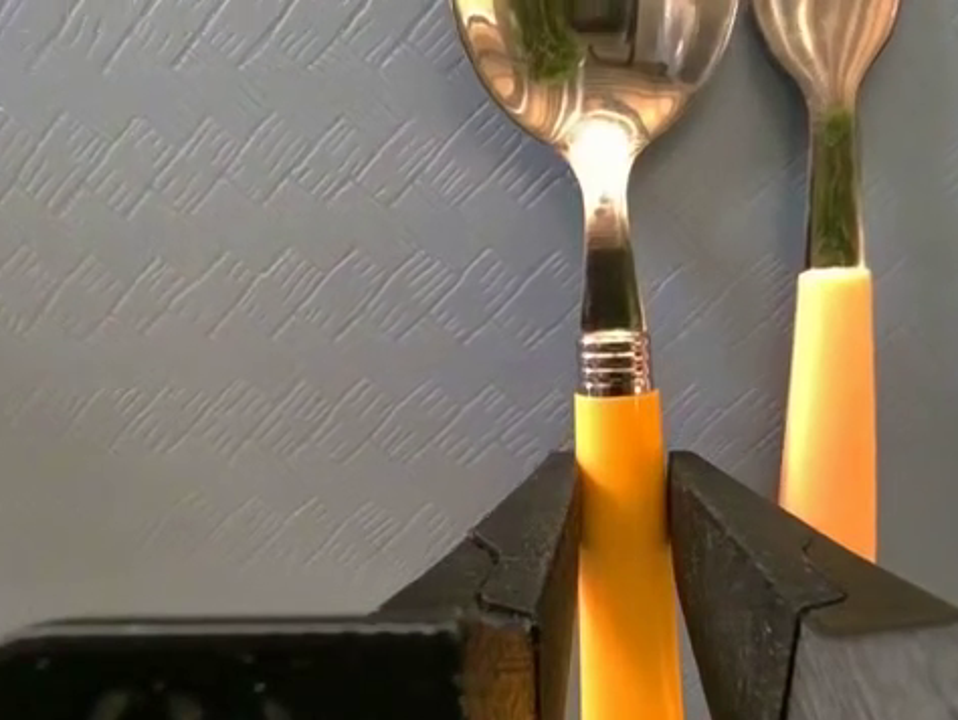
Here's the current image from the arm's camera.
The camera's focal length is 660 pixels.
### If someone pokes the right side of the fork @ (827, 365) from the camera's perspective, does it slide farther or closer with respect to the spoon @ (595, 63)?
Closer

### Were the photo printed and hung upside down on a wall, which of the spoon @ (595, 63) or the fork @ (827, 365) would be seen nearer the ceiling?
The fork

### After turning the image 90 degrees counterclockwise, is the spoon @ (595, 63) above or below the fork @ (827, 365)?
Below

